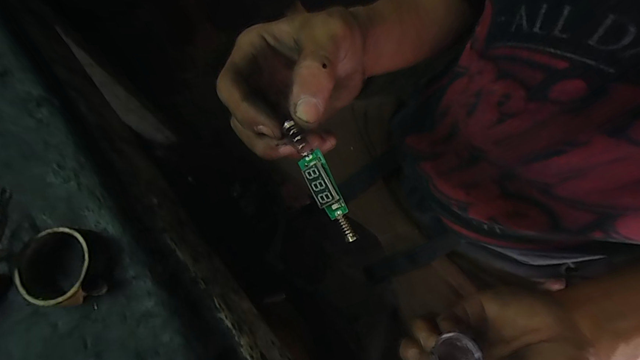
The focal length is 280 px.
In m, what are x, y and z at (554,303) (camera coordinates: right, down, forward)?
(0.181, 0.095, 0.214)

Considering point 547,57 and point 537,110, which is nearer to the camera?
point 547,57

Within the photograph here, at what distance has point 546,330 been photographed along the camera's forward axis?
205 mm

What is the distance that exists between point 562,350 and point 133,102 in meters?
0.648

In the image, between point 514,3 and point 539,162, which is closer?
point 514,3

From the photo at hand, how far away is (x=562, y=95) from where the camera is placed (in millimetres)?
190

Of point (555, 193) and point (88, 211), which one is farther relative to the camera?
point (555, 193)

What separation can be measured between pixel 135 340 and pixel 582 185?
0.318 m

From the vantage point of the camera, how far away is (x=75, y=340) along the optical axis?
0.166m

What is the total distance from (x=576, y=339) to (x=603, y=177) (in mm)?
116

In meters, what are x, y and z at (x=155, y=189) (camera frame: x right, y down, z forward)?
(-0.143, 0.008, 0.240)

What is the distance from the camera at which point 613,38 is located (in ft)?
0.504

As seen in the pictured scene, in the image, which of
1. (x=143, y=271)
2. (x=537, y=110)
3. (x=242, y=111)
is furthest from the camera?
(x=537, y=110)

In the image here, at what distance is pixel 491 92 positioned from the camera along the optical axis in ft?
0.826

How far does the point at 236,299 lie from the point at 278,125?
153mm

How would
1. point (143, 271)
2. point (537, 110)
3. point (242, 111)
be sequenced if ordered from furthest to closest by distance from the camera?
point (537, 110), point (143, 271), point (242, 111)

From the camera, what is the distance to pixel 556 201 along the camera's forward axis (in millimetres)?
227

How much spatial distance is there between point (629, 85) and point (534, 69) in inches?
2.06

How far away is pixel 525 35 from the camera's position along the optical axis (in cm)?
19.4

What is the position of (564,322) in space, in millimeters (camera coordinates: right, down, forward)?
(180, 105, 204)

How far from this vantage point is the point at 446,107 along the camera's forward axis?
1.082ft

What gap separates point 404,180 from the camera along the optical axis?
403 millimetres

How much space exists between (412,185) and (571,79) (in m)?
0.227
